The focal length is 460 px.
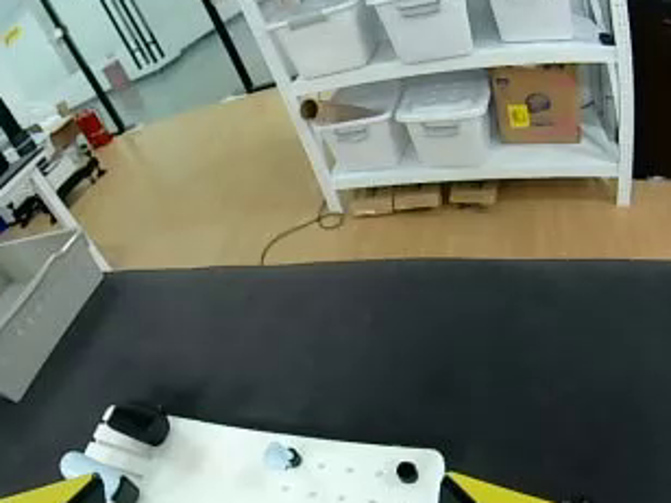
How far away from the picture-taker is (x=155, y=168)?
3097mm

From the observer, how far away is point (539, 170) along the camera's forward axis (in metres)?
1.48

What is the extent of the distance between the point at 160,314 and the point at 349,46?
1.21 metres

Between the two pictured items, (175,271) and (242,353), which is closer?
(242,353)

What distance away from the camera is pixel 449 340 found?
0.33 m

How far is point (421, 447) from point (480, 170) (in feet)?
4.69

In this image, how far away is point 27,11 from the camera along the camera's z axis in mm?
3415

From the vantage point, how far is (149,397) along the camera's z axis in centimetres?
37.9

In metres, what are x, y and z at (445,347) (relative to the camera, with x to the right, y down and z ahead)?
(0.082, 0.069, 0.329)

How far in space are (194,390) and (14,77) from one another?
542.0 cm

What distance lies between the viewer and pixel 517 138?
159.1cm

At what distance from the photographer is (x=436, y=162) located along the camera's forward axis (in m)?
1.61

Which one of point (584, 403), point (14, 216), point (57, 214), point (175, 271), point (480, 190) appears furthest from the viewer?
point (14, 216)

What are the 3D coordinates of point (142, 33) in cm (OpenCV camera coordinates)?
(-162.0, -200.0, 351.4)

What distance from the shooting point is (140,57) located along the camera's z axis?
3.70 metres

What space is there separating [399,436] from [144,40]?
422.2 cm

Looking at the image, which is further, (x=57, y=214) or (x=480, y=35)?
(x=57, y=214)
